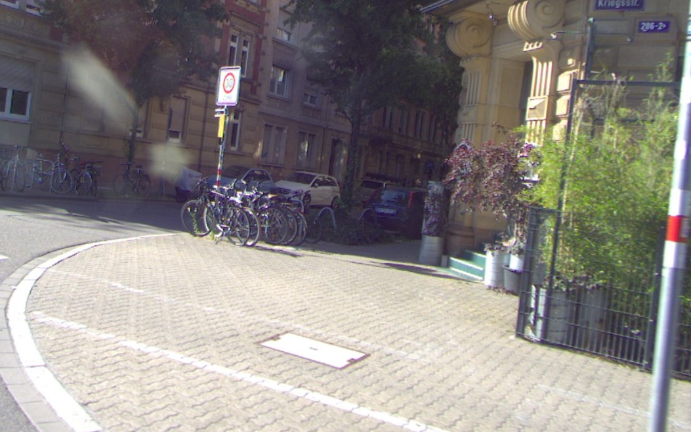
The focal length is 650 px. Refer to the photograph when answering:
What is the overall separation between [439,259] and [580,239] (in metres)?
4.94

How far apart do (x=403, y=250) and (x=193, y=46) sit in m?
11.6

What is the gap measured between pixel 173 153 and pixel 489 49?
18415 mm

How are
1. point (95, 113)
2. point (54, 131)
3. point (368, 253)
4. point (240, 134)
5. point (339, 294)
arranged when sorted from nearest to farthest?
point (339, 294), point (368, 253), point (54, 131), point (95, 113), point (240, 134)

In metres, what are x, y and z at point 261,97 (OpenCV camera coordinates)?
(-4.26, -5.78, 32.38)

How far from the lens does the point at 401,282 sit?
946cm

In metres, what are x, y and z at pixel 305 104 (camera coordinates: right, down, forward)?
(-2.31, -6.16, 36.77)

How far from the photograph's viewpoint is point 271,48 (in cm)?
3262

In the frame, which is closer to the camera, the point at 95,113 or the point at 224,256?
the point at 224,256

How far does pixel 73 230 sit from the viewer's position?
35.7ft

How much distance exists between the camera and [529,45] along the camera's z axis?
10142mm

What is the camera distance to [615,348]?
6.86 metres

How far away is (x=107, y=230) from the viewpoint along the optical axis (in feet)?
38.3

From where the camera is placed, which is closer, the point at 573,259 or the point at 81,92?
the point at 573,259

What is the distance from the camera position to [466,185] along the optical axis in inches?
383

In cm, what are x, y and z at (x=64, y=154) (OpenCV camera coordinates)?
(-982, -203, 2145)

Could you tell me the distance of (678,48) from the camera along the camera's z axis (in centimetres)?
914

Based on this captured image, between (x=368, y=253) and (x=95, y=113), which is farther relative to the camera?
(x=95, y=113)

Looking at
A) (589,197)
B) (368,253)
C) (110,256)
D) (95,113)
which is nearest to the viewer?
(589,197)

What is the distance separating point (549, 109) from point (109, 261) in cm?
663

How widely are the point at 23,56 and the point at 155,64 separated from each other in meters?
4.29

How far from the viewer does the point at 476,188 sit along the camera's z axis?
459 inches

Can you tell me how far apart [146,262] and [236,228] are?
2.88 metres
